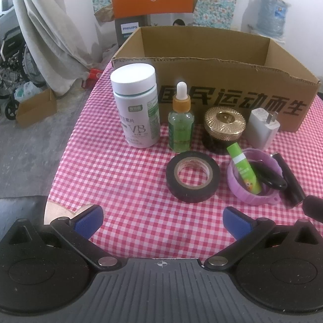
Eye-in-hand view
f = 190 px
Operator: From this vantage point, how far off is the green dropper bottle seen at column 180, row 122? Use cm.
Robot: about 20.8 centimeters
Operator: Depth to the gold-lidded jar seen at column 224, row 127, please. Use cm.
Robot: about 21.6 centimeters
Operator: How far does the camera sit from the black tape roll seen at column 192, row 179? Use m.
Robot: about 0.221 meters
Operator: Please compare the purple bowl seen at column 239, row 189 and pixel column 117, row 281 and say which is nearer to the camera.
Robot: pixel column 117, row 281
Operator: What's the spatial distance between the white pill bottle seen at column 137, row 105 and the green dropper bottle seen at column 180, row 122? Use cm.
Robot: about 5.1 centimeters
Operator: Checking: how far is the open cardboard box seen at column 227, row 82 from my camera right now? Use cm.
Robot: about 21.2 centimeters
